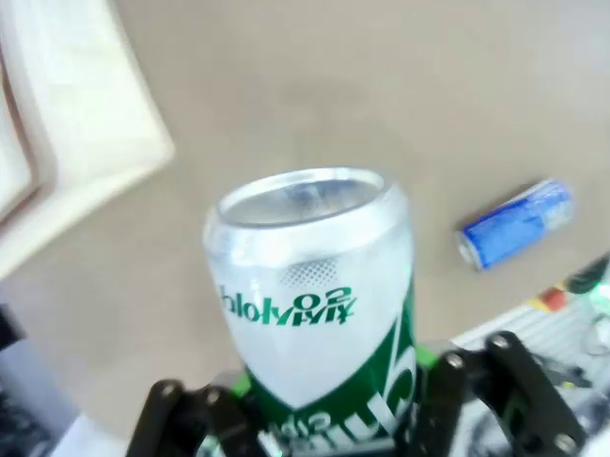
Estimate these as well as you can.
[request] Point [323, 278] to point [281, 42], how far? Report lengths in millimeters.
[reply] 289 millimeters
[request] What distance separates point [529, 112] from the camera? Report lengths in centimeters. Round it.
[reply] 32 centimeters
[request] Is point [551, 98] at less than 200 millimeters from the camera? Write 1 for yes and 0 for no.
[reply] 0
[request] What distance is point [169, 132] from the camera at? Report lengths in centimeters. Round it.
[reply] 33 centimeters
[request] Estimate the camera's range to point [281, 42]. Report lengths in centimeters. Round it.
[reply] 30 centimeters
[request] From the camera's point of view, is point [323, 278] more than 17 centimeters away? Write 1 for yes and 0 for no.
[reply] 0
